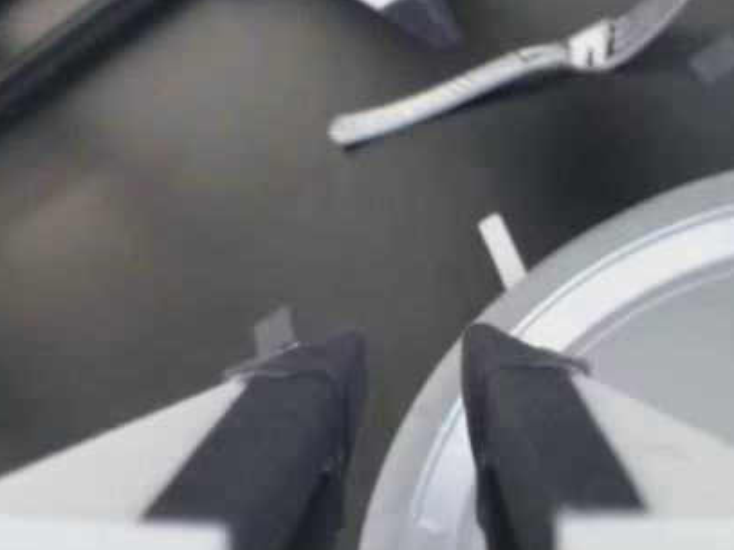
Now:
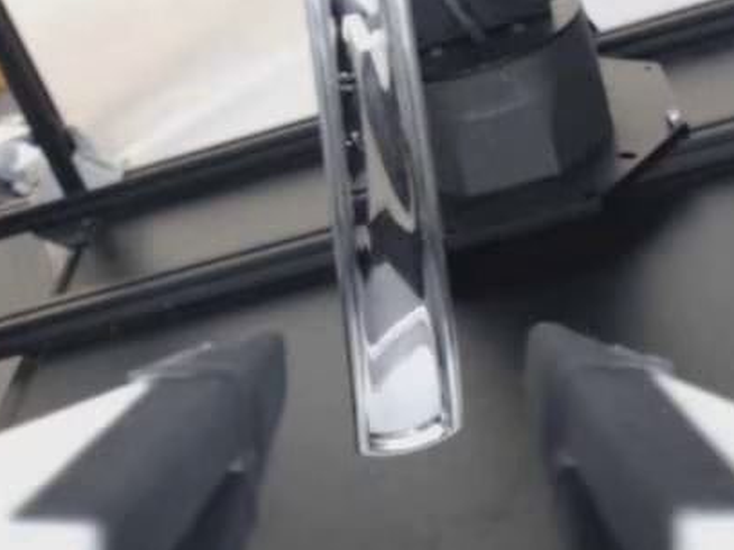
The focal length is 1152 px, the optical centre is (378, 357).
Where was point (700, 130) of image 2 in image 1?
out of view
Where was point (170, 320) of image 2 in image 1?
[56, 83]
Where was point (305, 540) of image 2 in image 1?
[217, 205]
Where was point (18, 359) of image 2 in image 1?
out of view
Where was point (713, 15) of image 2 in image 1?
out of view
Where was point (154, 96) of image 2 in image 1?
out of view
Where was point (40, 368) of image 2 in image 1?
out of view
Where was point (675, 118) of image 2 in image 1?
out of view
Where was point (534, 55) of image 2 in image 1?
out of view
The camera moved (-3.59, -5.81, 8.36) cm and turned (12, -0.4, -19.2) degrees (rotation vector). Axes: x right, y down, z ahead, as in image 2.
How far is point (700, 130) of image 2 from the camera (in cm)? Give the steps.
Same point in image 1: out of view, so can't triangulate
Depth by eye ≈ 66.3 cm
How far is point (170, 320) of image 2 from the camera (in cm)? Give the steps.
Same point in image 1: (56, 83)
Lens distortion: small
Corrected for the turn = (56, 83) rotated by (-12, 0.4, 19.2) degrees = (140, 240)
Parallax in y = 240 - 320 = -80 px
Pixels from centre = 240 - 357 = -117 px
Depth = (focal length · move down - pixels from centre · move ahead) / parallax = (1152 · (-5.81) - (-117) · 8.36) / (-80) = (-6693.12 - (-978.12)) / (-80) = -5715 / (-80) = 71.4 cm
